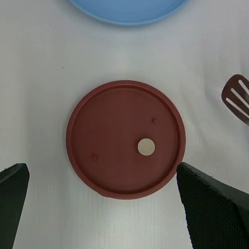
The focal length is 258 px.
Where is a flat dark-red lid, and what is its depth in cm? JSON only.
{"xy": [125, 138], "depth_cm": 31.9}
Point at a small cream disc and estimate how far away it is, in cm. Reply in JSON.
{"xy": [146, 147], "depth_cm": 31.1}
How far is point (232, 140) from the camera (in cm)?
32.4
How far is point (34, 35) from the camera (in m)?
0.330
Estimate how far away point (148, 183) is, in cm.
31.3
